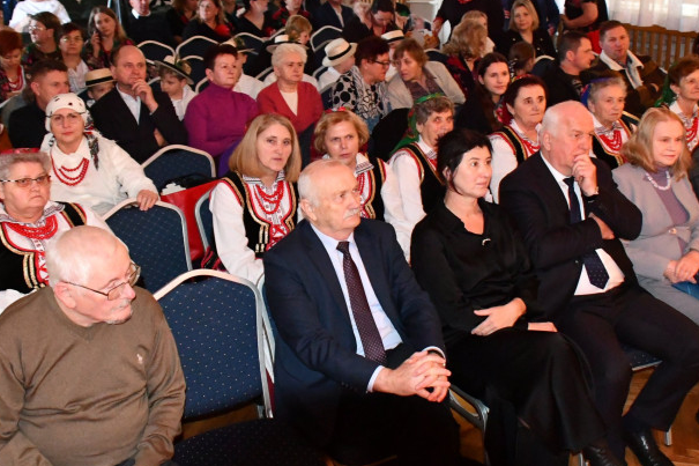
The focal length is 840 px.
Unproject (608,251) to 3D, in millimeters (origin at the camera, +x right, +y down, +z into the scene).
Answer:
(995, 70, 3222)

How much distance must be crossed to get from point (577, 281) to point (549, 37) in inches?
165

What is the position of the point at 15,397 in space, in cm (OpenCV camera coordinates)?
(-84, 41, 216)

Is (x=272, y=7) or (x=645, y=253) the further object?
(x=272, y=7)

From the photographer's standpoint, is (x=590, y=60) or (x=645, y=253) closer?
(x=645, y=253)

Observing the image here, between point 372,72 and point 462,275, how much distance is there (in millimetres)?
2583

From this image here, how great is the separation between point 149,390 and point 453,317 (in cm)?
107

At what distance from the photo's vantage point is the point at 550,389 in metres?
2.69

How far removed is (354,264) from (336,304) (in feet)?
0.49

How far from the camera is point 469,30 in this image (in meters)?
5.87

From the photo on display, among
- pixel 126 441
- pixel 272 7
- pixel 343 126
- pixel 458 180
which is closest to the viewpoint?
pixel 126 441

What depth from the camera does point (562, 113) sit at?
3.17 meters

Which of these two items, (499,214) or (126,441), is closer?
(126,441)

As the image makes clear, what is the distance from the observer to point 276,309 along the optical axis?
8.64 feet

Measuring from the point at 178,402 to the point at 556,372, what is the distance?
1176 mm

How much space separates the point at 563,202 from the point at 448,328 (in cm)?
69

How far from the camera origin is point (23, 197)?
2783mm

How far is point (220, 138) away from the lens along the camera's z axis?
16.0 ft

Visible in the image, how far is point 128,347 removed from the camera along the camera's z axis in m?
2.27

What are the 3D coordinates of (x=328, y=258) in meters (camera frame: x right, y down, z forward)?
(-0.07, 0.08, 2.71)

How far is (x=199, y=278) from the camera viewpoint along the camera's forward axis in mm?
2697

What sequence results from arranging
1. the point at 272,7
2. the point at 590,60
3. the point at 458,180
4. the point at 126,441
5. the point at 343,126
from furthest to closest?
the point at 272,7, the point at 590,60, the point at 343,126, the point at 458,180, the point at 126,441

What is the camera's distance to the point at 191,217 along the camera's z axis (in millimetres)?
3785
